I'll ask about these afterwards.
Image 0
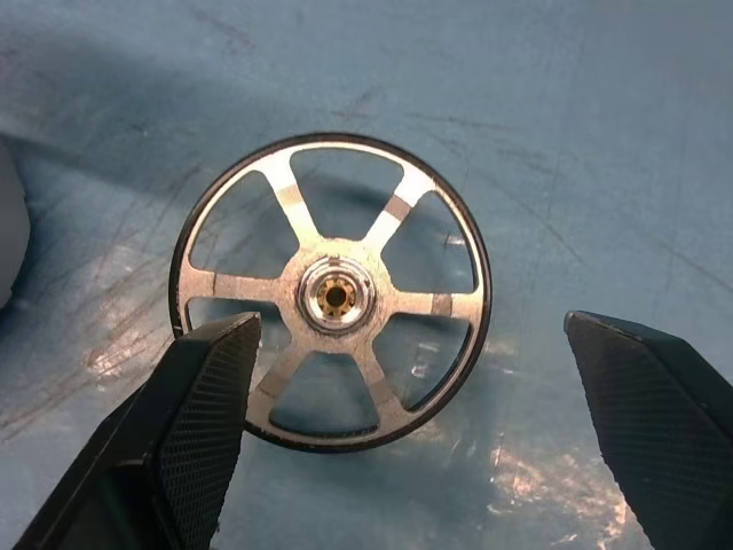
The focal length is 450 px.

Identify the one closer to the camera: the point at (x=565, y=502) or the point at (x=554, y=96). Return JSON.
{"result": "point at (x=565, y=502)"}
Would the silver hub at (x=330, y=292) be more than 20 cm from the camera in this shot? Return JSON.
{"result": false}
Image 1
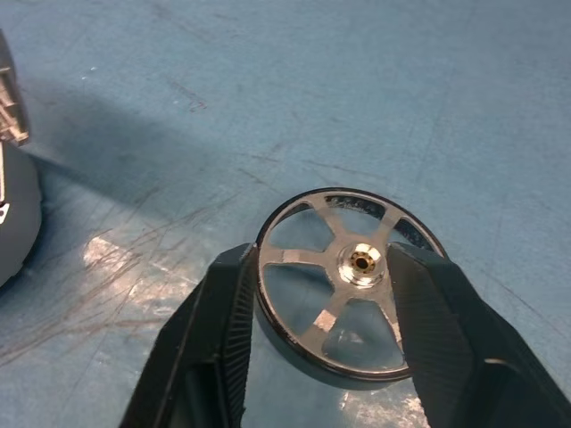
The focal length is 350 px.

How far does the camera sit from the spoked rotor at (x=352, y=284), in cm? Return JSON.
{"result_cm": 14.9}
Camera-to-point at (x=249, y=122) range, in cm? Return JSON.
{"result_cm": 20.0}
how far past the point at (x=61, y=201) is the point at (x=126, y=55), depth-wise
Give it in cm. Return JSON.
{"result_cm": 3.9}
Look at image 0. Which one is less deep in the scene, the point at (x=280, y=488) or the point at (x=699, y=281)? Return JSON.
{"result": "point at (x=280, y=488)"}
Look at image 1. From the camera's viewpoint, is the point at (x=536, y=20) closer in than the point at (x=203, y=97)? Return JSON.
{"result": false}
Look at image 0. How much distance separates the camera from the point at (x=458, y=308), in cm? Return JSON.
{"result_cm": 12.3}
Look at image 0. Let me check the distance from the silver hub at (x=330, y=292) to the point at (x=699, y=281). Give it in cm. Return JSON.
{"result_cm": 13.2}
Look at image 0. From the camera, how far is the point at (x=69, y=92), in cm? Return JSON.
{"result_cm": 16.4}
